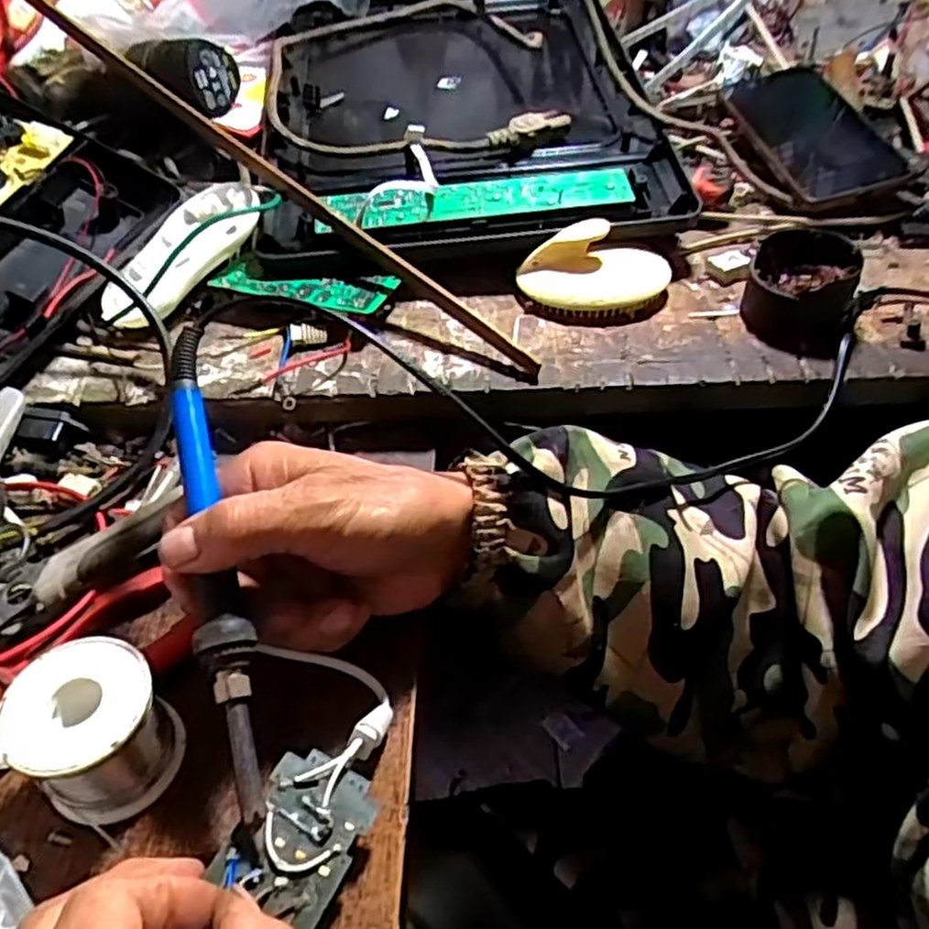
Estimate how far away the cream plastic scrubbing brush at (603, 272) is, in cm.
44.4
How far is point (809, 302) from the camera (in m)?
0.408
